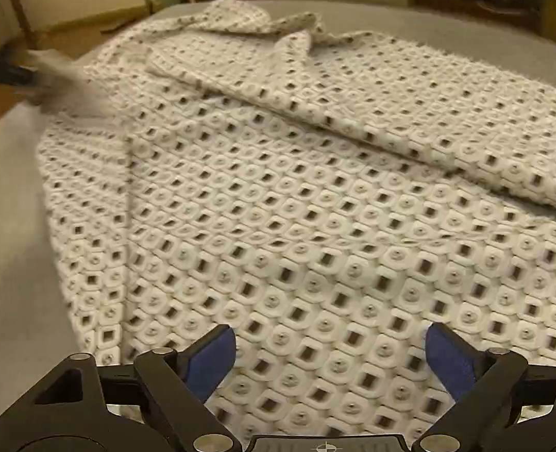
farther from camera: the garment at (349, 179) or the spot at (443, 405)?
The garment at (349, 179)
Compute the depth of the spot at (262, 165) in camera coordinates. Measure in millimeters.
Approximately 238 mm
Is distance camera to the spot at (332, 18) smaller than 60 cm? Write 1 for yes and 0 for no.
1
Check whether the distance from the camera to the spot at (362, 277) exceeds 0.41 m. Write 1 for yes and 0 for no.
0
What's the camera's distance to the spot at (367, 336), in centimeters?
Approximately 15.5 cm
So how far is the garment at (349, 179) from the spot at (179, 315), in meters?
Approximately 0.119 m
